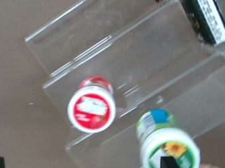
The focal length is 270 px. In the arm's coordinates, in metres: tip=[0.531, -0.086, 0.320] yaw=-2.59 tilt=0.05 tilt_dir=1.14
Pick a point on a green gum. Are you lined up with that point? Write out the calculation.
Green gum: pixel (168, 149)
Going straight down, the gripper lands at: (98, 93)
Error right in the picture ≈ 0.070 m
Error up in the picture ≈ -0.039 m
Picture right, in the arm's axes = (cos(yaw), sin(yaw)) = (cos(-2.59), sin(-2.59)) = (-0.852, -0.524)
Picture up, in the arm's axes = (-sin(yaw), cos(yaw)) = (0.524, -0.852)
Move = error right * picture right + error up * picture up = 0.070 * (-0.852, -0.524) + (-0.039) * (0.524, -0.852) = (-0.080, -0.003) m
New position = tip + move = (0.531, -0.086) + (-0.080, -0.003) = (0.451, -0.089) m
Length of the move = sqrt((-0.080)^2 + (-0.003)^2) = 0.080 m
Lined up (within 0.02 m)? 0.080 >= 0.02, so no
